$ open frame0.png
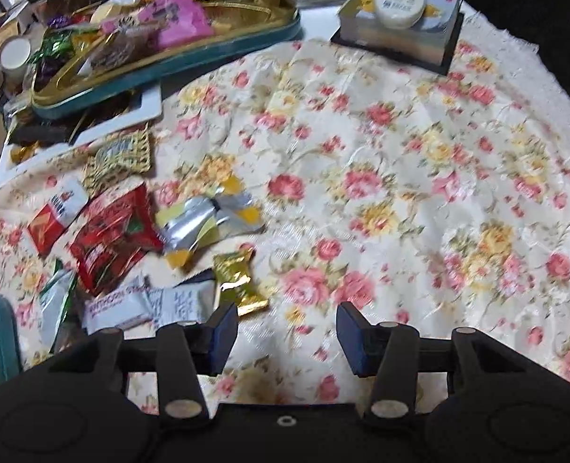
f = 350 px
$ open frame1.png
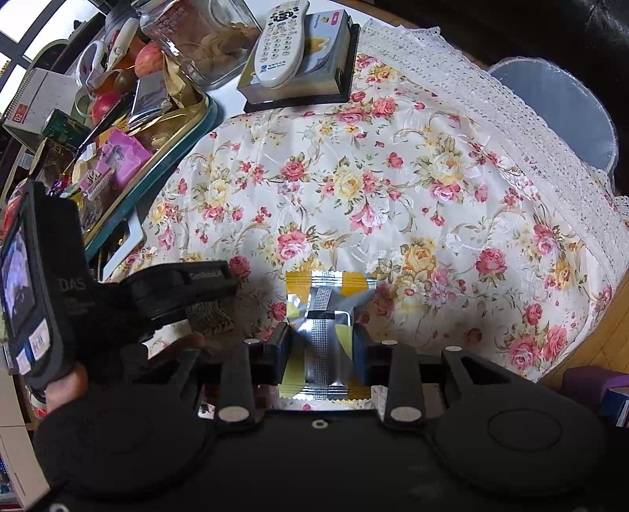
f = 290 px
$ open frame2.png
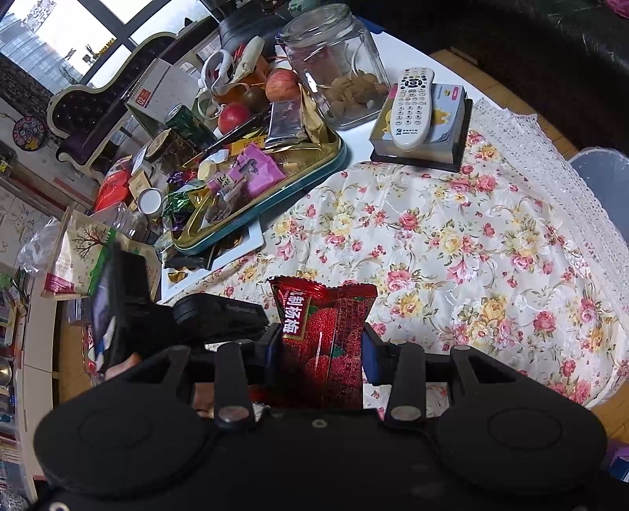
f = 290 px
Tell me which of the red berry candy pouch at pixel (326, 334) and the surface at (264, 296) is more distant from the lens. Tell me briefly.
The surface at (264, 296).

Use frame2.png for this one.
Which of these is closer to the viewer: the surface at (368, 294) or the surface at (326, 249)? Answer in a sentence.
That would be the surface at (368, 294).

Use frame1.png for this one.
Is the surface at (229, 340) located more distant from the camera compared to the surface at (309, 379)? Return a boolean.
true

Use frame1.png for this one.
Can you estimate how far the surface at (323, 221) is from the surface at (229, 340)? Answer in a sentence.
I'd say 136mm.

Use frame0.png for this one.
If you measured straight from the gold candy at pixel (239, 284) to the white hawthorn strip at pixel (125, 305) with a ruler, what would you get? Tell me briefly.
Best guess: 84mm.

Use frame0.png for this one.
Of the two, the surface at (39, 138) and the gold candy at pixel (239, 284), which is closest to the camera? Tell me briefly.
Closer: the gold candy at pixel (239, 284)

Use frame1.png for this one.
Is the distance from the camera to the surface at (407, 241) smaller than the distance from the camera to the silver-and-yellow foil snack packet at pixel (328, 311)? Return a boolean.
false

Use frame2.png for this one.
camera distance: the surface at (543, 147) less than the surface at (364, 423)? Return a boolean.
false

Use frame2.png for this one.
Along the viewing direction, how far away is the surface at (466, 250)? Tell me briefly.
Approximately 284mm.

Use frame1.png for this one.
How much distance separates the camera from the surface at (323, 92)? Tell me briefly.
271mm.

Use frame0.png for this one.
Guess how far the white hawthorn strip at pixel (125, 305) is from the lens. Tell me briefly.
220mm from the camera.

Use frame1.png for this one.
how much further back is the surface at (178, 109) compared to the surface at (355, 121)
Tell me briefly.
Roughly 44mm farther from the camera.

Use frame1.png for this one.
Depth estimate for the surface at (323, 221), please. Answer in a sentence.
That's 247mm.

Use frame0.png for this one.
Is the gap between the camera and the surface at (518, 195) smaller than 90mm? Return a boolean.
false

